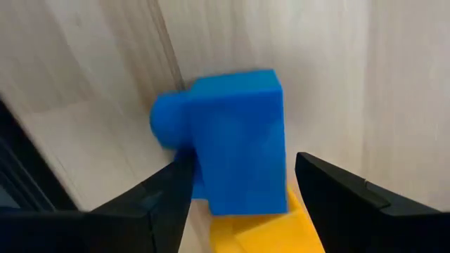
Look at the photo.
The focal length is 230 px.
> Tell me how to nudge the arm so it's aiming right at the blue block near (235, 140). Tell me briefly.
0.6 cm left and 1.8 cm up, then it's aligned.
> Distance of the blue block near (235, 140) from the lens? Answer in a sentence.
I'd estimate 9.2 cm.
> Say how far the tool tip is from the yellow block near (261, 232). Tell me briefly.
Roughly 4.2 cm.
